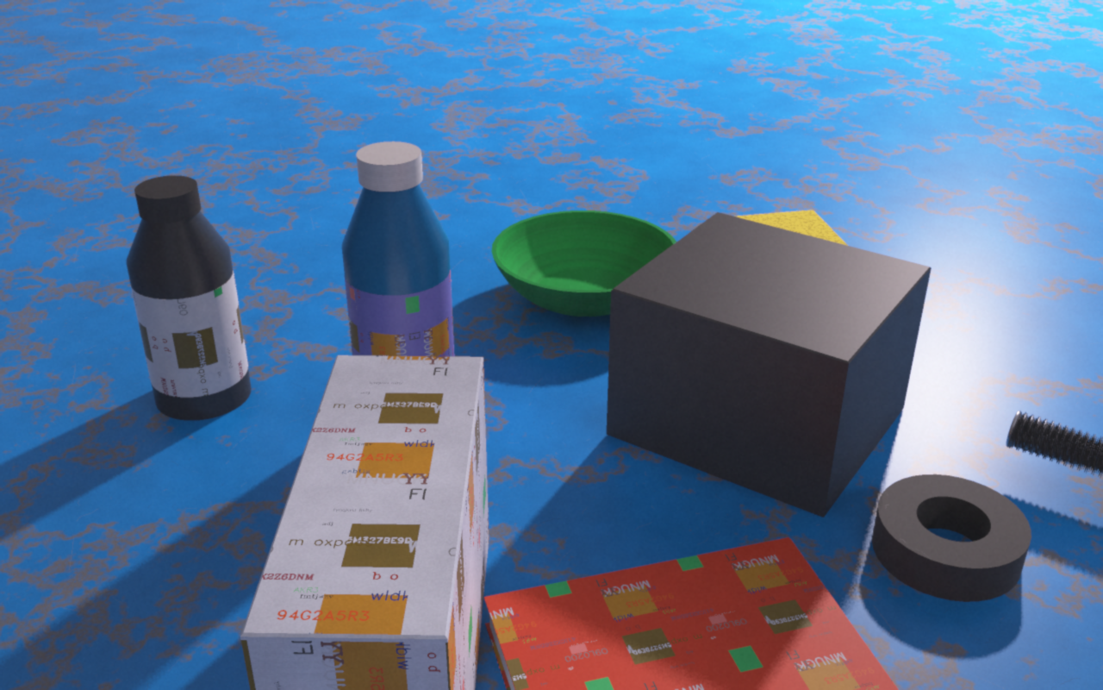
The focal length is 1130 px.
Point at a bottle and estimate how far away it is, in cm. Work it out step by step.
Position in the image: (396, 260)
Endpoints: (342, 253), (448, 247)
Span in pixels = √((448 − 342)² + (253 − 247)²) = 106 px
Real span ≈ 5.0 cm
Depth = focal length × real span / span in pixels = 1130 × 5.0 / 106 = 53.3 cm
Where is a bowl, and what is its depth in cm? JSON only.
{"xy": [576, 257], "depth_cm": 75.3}
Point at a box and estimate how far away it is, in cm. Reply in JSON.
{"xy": [764, 356], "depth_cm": 51.2}
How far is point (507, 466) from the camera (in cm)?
56.7
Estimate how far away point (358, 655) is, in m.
0.335
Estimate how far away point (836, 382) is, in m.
0.496
